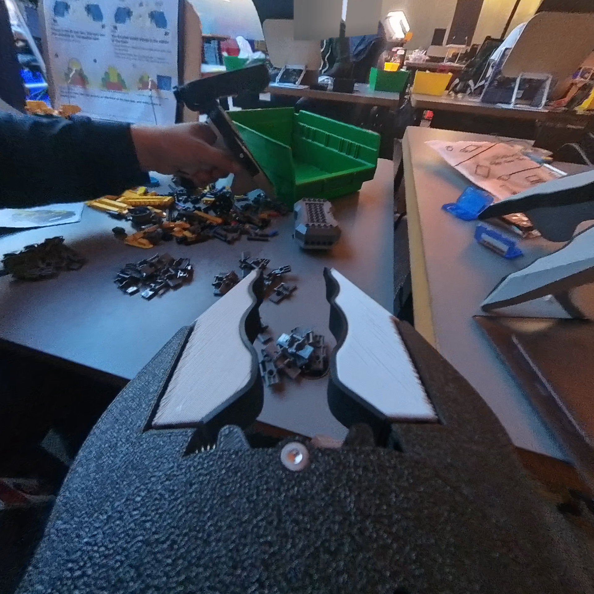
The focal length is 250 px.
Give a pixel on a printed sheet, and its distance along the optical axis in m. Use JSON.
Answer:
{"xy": [495, 161], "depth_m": 0.370}

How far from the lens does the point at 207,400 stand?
6.7cm

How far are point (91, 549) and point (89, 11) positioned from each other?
32.36 inches

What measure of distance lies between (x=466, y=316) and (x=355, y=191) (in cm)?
41.5

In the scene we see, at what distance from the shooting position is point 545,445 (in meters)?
0.12

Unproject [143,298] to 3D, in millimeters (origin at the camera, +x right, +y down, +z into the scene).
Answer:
(-172, 2, 280)

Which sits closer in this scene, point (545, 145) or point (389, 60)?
point (545, 145)

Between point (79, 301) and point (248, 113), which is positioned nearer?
point (79, 301)

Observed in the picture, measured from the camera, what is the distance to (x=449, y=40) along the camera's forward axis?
10.164 feet

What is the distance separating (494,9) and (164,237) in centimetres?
594.6

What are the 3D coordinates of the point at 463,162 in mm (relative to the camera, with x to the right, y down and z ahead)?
(251, -202, 375)

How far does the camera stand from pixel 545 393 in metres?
0.13

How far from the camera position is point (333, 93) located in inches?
57.85

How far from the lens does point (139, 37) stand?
1.571ft

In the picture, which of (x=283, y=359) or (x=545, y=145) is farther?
(x=545, y=145)

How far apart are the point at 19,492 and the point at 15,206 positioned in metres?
0.32

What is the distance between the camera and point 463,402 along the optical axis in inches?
2.63

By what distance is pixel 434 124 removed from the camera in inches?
59.78
